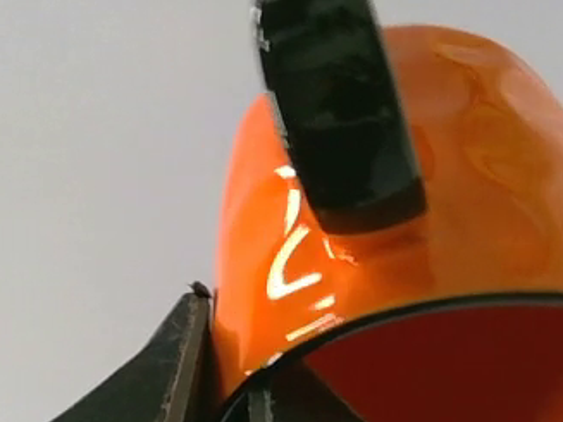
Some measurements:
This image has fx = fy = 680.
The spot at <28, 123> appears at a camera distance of 60.6 cm.
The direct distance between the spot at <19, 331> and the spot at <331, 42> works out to 57.6 cm.
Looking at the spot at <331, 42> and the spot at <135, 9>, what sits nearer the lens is the spot at <331, 42>.
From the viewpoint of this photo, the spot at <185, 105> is 60.1 cm away.
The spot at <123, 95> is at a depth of 60.4 cm.
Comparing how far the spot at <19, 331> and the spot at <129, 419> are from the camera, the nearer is the spot at <129, 419>.
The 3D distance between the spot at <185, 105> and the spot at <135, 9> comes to 10.1 cm.
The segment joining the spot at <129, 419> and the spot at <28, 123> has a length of 57.5 cm.
